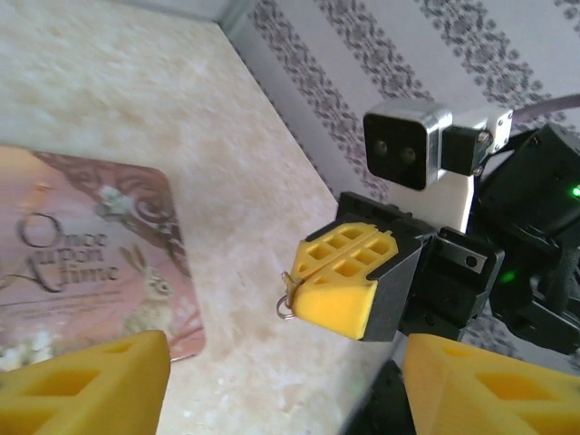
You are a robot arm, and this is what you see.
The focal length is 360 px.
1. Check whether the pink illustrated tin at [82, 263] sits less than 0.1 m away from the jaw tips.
Nope
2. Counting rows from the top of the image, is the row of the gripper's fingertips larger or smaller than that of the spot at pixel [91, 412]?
Smaller
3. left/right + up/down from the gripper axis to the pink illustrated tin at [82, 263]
Left: 0.148 m, down: 0.068 m
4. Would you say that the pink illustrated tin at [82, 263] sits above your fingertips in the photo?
Yep
